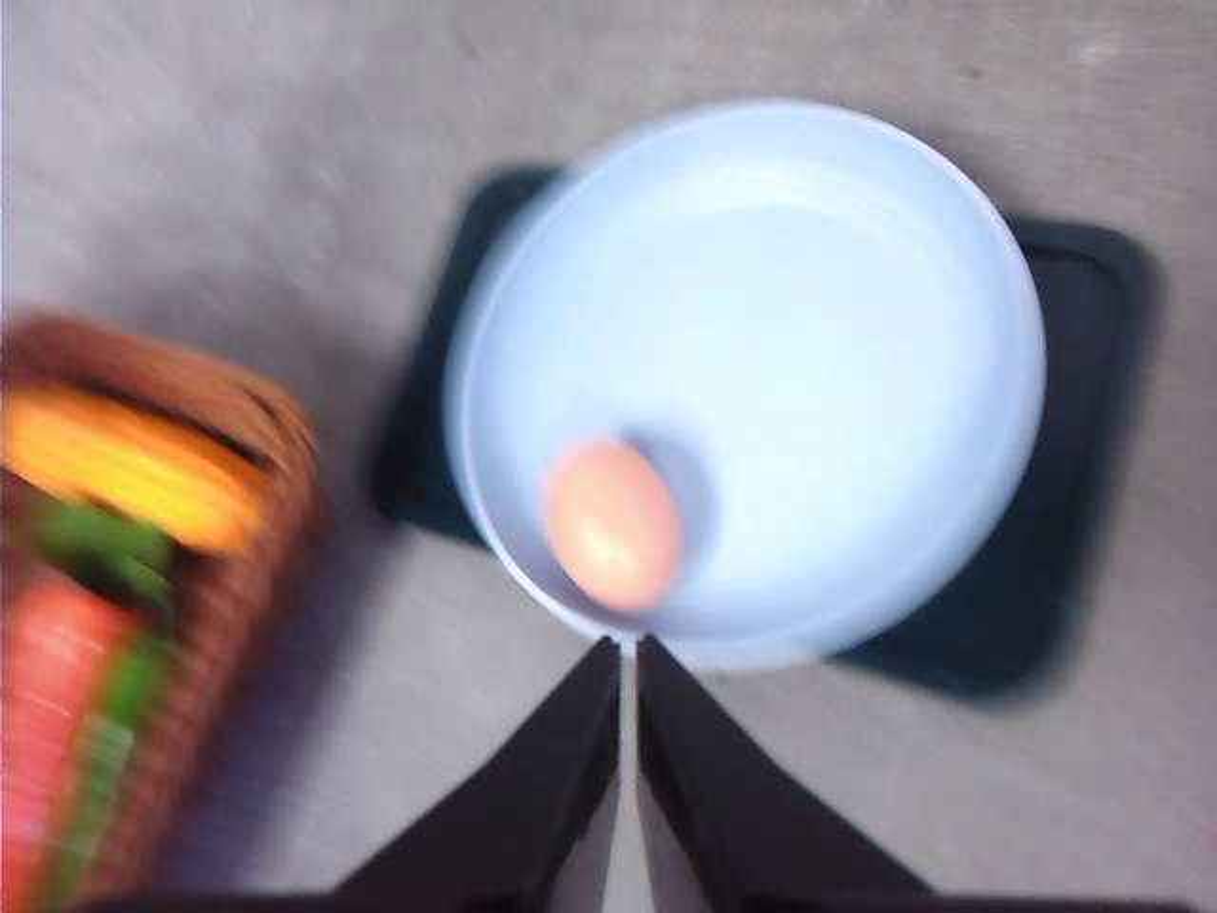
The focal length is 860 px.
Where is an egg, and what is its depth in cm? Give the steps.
Position in the image: (615, 531)
Edge pixels: (561, 455), (665, 593)
Size in pixels = √((665 − 561)² + (593 − 455)²) = 173 px
Real size ≈ 5.7 cm
Distance = focal length × real size ÷ size in pixels = 860 × 5.7 ÷ 173 = 28.3 cm
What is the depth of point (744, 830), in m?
0.07
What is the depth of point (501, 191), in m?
0.36
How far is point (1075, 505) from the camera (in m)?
0.27
